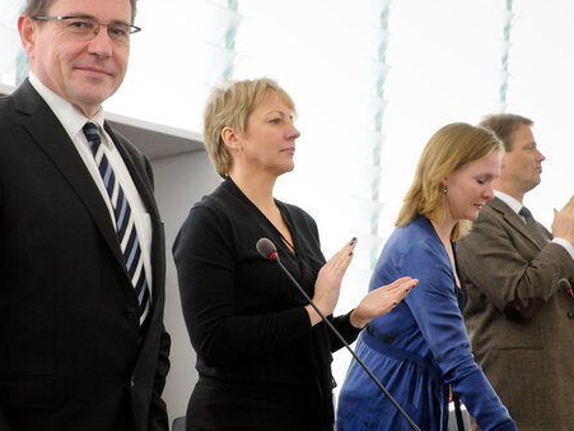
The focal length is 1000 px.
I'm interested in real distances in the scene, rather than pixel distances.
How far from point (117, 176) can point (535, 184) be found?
165 cm

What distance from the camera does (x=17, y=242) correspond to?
4.43 ft

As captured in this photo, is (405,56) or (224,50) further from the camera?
(405,56)

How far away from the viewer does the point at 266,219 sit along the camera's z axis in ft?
6.85

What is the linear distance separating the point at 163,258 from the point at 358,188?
10.1ft

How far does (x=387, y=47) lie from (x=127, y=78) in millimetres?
1534

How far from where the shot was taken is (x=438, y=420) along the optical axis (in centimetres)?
218

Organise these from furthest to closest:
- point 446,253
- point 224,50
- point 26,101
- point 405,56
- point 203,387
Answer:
point 405,56
point 224,50
point 446,253
point 203,387
point 26,101

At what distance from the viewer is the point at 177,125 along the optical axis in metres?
3.88

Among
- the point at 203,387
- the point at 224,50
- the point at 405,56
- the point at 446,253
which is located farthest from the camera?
the point at 405,56

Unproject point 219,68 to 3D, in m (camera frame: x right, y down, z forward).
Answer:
(-0.27, -0.59, 4.04)

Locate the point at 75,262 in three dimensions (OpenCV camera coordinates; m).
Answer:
(-0.29, 0.06, 1.38)

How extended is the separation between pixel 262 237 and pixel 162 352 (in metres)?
0.45

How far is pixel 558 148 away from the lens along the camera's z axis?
572 cm

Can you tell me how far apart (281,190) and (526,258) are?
1692 millimetres

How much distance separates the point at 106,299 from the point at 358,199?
3185 millimetres

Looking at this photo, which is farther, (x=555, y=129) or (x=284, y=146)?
(x=555, y=129)

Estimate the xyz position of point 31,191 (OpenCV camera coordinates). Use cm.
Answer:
(-35, -3, 138)

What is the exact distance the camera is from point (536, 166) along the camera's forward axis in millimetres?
2849

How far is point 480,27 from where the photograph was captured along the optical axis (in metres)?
5.35

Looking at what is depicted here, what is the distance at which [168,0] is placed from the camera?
399cm

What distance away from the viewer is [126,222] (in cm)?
149

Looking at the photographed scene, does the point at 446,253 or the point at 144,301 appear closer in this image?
the point at 144,301
